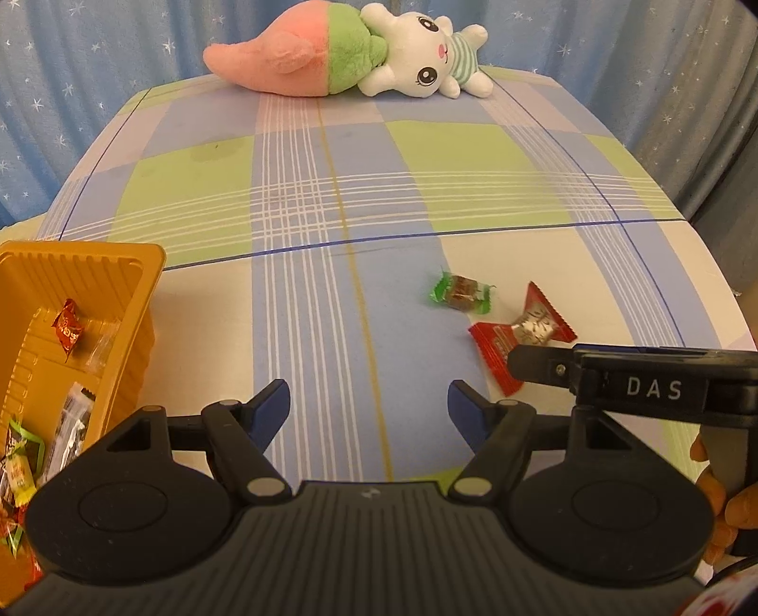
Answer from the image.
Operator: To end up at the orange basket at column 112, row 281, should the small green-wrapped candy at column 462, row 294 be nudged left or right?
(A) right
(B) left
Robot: B
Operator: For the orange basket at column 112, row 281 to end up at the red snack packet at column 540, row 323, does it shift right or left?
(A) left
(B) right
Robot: B
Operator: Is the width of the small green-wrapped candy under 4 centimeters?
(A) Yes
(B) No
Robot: A
